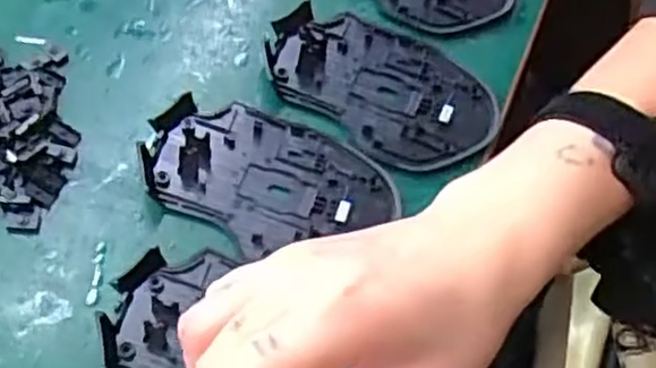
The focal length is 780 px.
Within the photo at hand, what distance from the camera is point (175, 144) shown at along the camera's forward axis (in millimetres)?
356

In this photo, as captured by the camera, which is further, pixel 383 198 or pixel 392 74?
pixel 392 74

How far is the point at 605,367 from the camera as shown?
379 millimetres

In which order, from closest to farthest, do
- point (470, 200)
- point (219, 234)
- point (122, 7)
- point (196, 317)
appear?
point (196, 317) < point (470, 200) < point (219, 234) < point (122, 7)

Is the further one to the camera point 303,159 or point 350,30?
point 350,30

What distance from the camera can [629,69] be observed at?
35.0 centimetres

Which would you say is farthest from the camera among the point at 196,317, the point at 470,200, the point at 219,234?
the point at 219,234

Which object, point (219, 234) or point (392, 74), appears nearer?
point (219, 234)

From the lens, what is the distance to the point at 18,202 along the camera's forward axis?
12.93 inches

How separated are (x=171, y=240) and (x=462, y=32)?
19.2 cm

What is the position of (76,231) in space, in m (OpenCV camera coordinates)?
(-0.109, 0.021, 0.332)

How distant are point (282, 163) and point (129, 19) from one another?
0.373 ft

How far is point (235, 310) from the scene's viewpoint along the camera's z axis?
0.266m

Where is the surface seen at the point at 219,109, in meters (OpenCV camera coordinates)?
(-0.053, -0.036, 0.376)

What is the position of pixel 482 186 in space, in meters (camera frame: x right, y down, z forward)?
(0.061, 0.001, 0.320)

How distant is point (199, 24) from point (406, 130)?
0.390ft

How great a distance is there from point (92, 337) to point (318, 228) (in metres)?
0.108

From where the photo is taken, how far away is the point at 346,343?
0.243 metres

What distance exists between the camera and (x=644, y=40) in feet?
1.183

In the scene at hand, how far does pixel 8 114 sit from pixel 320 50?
0.154 m

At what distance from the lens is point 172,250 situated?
33.3cm

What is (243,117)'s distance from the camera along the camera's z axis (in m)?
0.372
